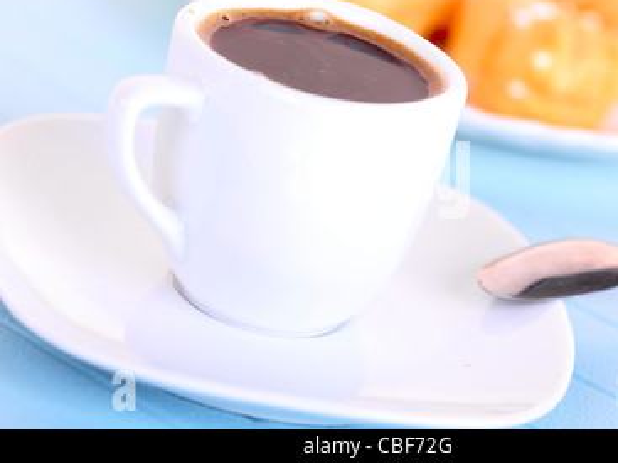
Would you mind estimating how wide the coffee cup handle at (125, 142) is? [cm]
about 2.1 centimetres
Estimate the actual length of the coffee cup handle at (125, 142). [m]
about 0.041 metres
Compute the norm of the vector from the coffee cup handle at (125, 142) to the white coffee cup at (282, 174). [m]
about 0.035 metres
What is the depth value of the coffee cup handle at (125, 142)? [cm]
about 38.2 centimetres
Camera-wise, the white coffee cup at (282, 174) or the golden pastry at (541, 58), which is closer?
the white coffee cup
